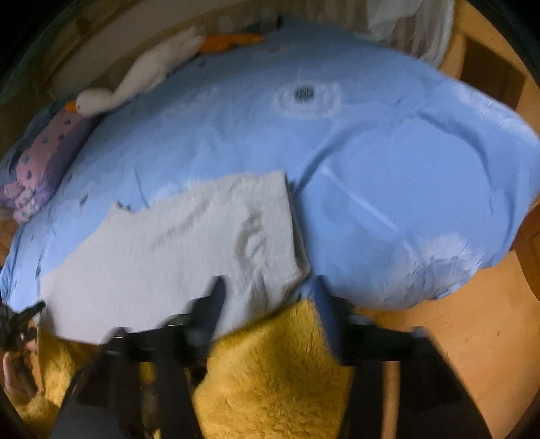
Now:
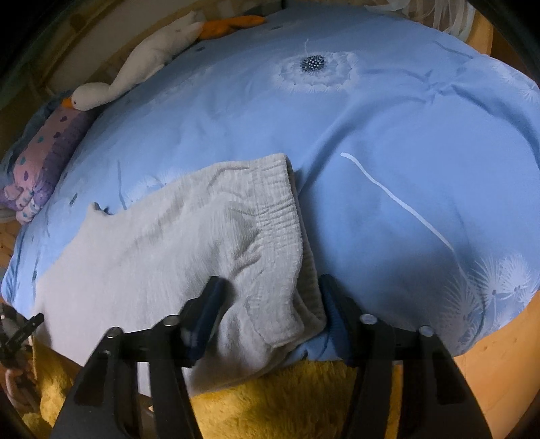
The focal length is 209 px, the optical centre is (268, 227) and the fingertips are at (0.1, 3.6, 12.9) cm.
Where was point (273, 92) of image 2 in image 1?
[272, 118]
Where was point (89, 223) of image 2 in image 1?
[111, 219]
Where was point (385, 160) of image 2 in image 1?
[356, 175]
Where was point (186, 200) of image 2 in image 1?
[212, 199]
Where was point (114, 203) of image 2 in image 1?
[136, 202]
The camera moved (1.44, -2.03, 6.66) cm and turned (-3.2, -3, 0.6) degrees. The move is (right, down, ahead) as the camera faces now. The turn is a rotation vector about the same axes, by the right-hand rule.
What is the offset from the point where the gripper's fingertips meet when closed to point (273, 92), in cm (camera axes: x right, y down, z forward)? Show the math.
Match in image 1: (272, 118)
Lens distortion: too large to triangulate
Depth by eye: about 22.9 cm
Right of the camera: about 0.7 cm
Down from the camera: about -17.4 cm
From the fingertips = (right, down, depth) - fingertips = (0.7, -17.4, 22.9) - (0.1, 3.6, 12.9) = (0.6, -21.0, 10.0) cm
Between the fingers? no
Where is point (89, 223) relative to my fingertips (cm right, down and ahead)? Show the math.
Match in image 1: (111, 219)
Lens distortion: too large to triangulate
Depth by eye: about 20.6 cm
Right of the camera: about -24.5 cm
Down from the camera: about -0.5 cm
From the fingertips = (right, down, depth) - fingertips = (-24.5, -0.5, 20.6) - (0.1, 3.6, 12.9) = (-24.6, -4.1, 7.7) cm
Between the fingers? no
